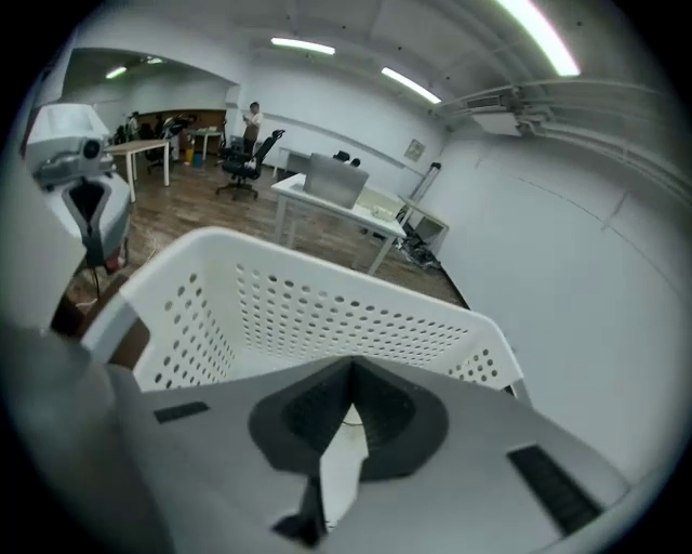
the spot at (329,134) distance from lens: 345 cm
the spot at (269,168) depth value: 377 cm
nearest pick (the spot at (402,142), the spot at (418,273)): the spot at (418,273)
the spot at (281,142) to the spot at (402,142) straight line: 328 cm
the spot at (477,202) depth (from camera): 242 cm
